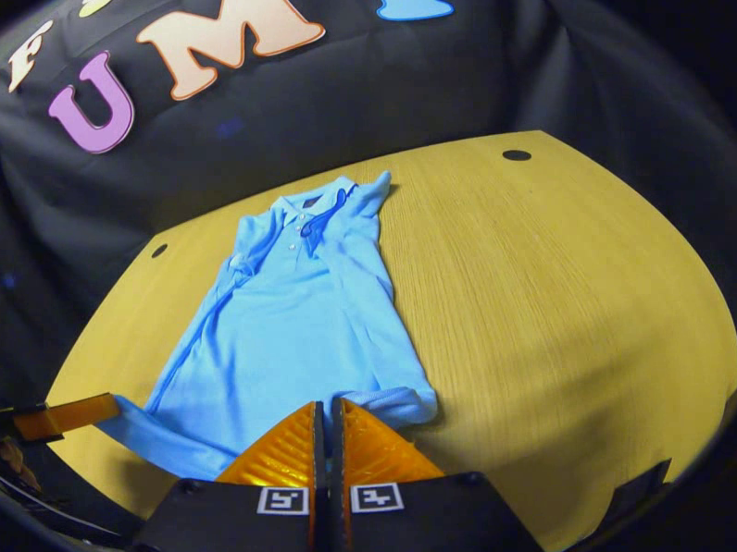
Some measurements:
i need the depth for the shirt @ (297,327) Looks like 29.4 cm.
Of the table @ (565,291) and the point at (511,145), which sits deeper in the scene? Looks like the point at (511,145).
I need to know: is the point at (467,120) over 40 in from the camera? no
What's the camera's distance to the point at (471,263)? Looks like 30.2 cm.
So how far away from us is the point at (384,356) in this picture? Estimated at 23.8 cm.
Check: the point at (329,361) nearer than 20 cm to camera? no
